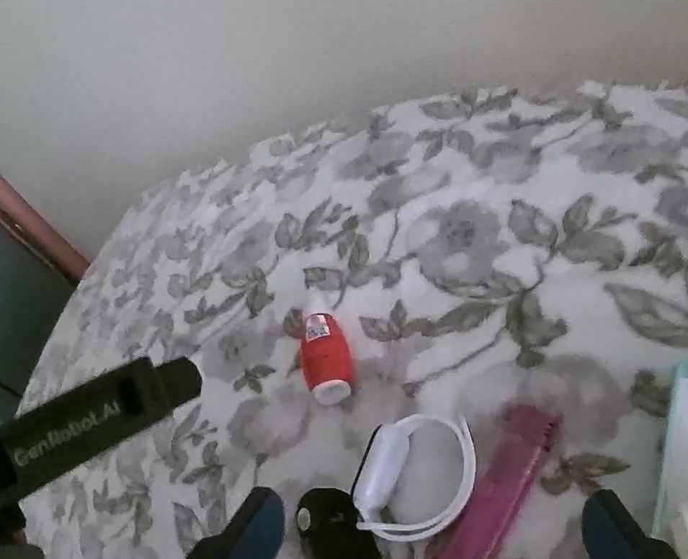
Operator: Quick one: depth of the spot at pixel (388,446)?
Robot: Roughly 172 mm.
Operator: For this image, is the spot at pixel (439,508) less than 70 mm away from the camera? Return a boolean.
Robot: False
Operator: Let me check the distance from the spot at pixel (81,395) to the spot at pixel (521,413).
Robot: Looks like 167 mm.
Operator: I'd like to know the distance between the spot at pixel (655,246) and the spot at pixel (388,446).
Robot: Best guess: 170 mm.
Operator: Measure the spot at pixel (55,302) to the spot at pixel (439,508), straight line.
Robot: It comes to 1666 mm.
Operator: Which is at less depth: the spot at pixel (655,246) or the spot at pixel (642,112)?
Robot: I'd say the spot at pixel (655,246).
